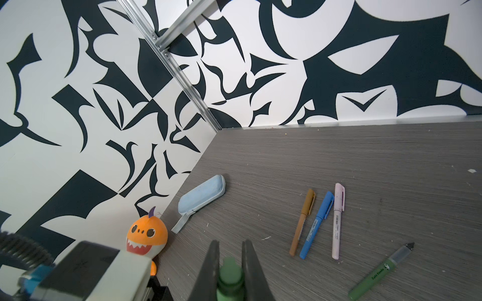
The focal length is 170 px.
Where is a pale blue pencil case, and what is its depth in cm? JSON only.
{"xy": [211, 189], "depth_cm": 52.5}
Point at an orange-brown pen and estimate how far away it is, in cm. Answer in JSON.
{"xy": [310, 196], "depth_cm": 37.5}
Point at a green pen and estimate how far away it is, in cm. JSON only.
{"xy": [389, 265], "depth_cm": 25.1}
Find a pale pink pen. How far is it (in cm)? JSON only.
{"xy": [339, 205], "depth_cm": 33.3}
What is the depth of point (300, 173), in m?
0.44
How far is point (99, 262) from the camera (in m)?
0.09
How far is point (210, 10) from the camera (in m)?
0.45
